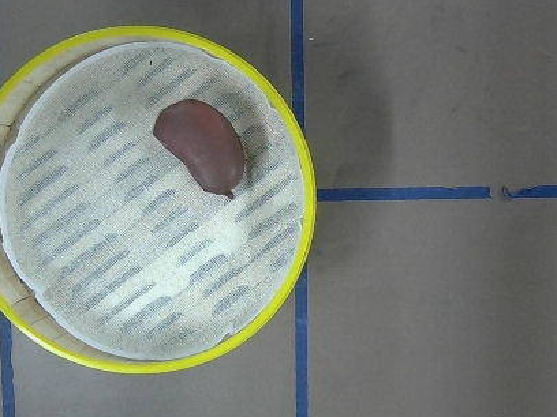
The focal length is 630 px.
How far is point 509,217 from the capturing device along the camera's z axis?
508 mm

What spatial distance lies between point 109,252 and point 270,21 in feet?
0.726

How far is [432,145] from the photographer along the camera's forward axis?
1.661 ft

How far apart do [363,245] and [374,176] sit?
5.7 centimetres

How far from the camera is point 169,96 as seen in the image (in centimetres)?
42.2

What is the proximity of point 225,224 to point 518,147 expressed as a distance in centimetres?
24.9

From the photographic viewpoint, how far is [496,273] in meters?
0.512

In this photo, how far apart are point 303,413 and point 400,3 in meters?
0.343

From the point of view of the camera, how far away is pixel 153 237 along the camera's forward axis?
0.427m

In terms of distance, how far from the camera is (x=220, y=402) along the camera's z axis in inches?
20.61

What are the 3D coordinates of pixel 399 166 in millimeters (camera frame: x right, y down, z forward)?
(98, -34, 508)

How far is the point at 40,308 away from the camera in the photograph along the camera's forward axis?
0.421 metres

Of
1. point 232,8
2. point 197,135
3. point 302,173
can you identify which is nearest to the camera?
point 197,135

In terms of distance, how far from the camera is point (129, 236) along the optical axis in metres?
0.427

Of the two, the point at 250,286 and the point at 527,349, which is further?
the point at 527,349

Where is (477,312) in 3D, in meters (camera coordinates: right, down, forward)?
(0.164, 0.086, 0.514)

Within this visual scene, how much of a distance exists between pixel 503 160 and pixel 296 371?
24.1cm

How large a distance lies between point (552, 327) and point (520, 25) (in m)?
0.247

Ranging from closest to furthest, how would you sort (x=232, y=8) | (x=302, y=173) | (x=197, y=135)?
(x=197, y=135) < (x=302, y=173) < (x=232, y=8)

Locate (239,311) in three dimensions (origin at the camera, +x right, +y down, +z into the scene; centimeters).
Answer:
(-2.6, 6.9, 42.4)

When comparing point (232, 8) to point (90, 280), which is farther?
point (232, 8)

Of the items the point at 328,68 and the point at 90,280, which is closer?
the point at 90,280

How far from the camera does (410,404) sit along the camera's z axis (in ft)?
1.708
